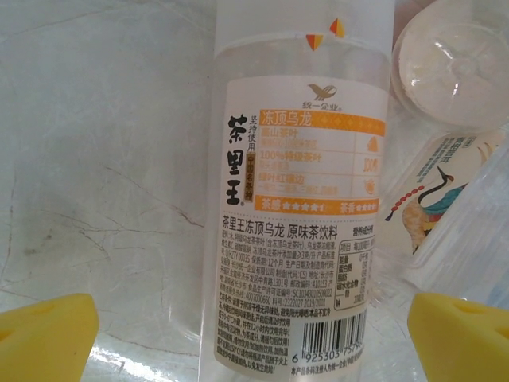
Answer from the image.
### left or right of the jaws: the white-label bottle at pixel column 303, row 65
Right

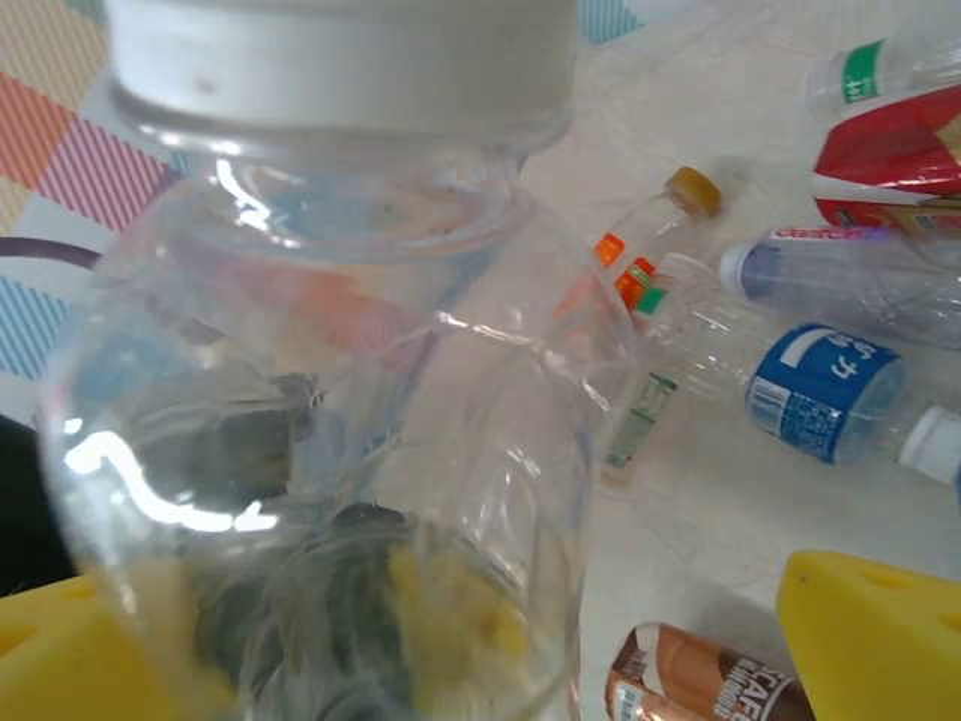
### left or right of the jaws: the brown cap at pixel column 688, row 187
Right

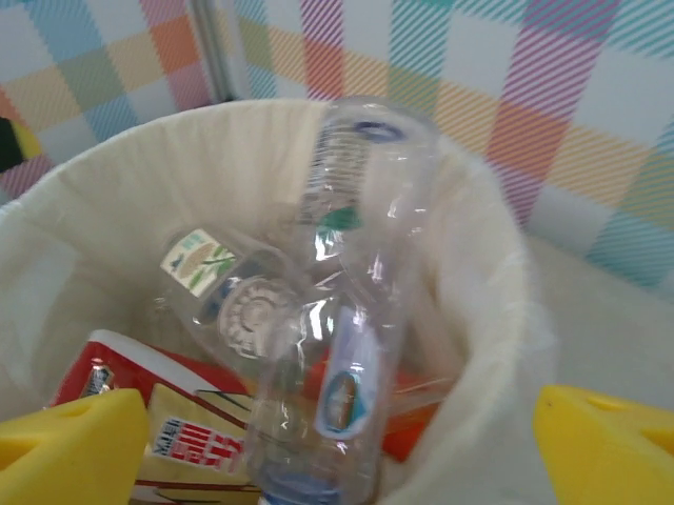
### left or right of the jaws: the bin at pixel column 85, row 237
Left

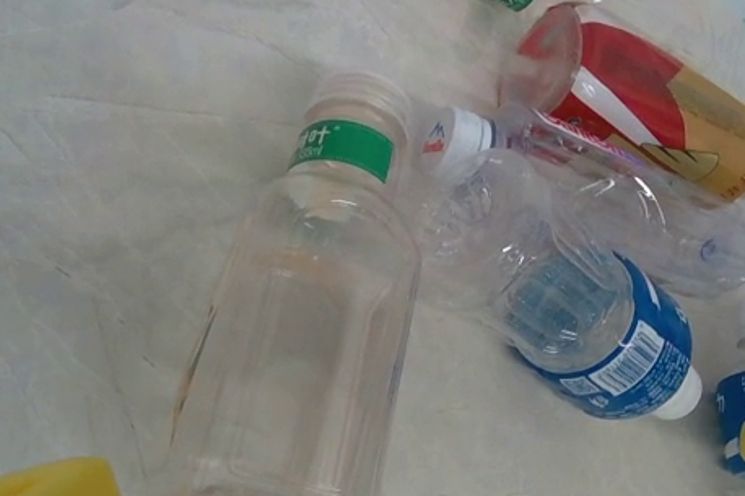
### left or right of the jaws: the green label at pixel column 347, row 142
Left

